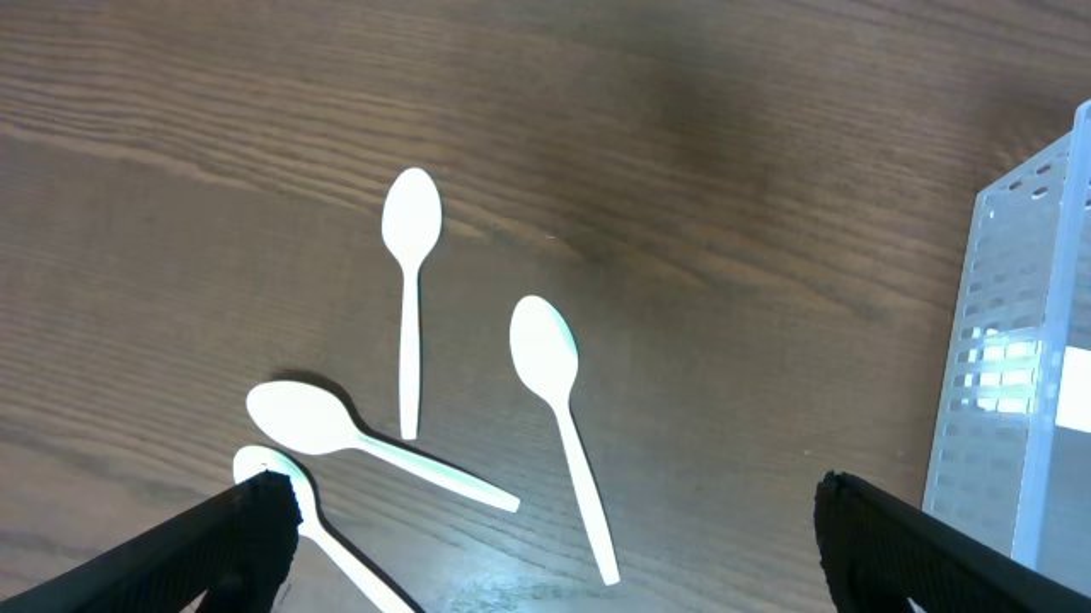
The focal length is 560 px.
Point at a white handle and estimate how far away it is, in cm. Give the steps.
Location: (433, 470)
Edges: (358, 440), (517, 506)
Apparent size = √((517 − 358)² + (506 − 440)²) = 172 px
True size ≈ 10.1 cm
Distance from the camera = focal length × true size ÷ apparent size = 560 × 10.1 ÷ 172 = 32.9 cm
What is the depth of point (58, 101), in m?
0.379
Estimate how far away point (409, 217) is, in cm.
34.8
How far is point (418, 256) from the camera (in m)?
0.344
